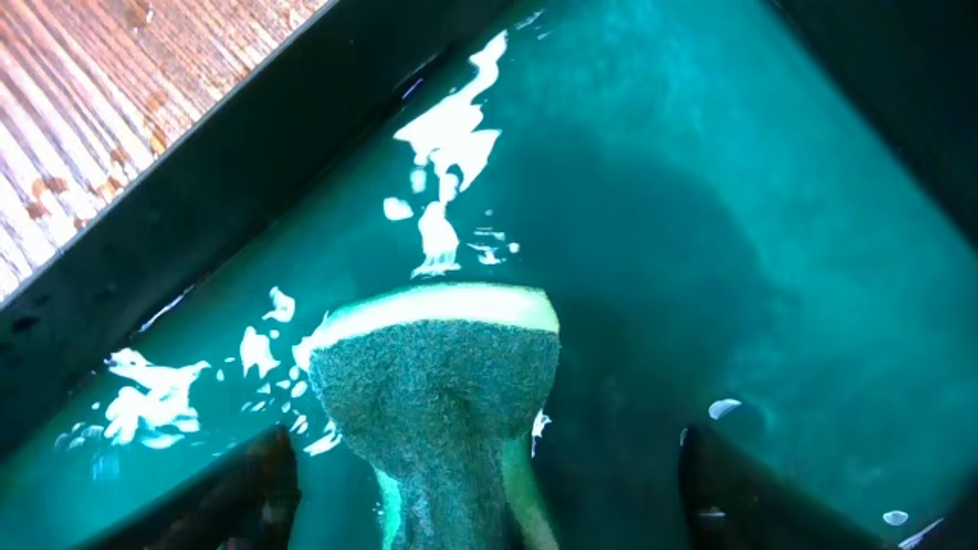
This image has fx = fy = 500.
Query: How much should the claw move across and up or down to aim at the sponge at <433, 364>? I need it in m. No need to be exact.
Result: left by 0.01 metres, up by 0.01 metres
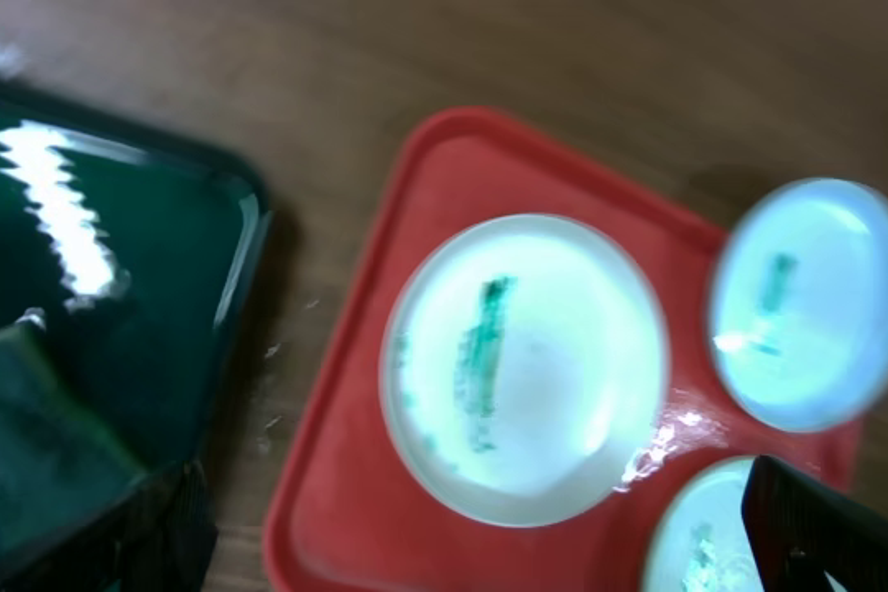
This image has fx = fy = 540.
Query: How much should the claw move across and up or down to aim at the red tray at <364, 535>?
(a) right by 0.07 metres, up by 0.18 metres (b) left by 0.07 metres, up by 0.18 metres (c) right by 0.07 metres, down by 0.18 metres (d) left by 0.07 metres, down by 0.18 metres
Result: (d) left by 0.07 metres, down by 0.18 metres
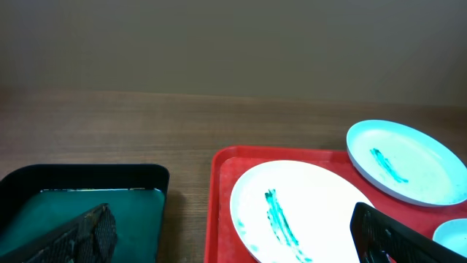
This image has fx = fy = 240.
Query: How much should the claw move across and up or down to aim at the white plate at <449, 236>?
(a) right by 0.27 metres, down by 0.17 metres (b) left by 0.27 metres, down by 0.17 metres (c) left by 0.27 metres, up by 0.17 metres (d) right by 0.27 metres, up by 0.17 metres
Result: (a) right by 0.27 metres, down by 0.17 metres
